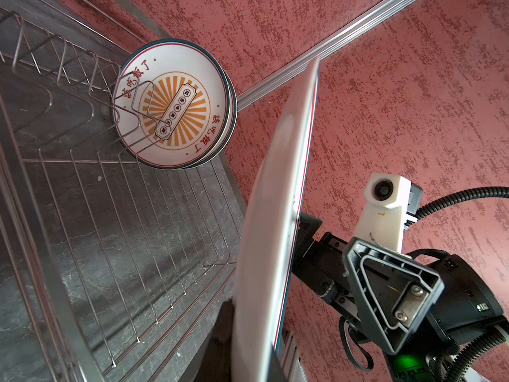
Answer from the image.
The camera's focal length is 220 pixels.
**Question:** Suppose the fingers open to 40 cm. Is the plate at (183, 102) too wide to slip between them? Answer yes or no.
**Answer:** No.

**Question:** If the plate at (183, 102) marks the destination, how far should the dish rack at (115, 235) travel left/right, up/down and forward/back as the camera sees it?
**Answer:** Right 7.4 cm; up 17.8 cm; forward 4.9 cm.

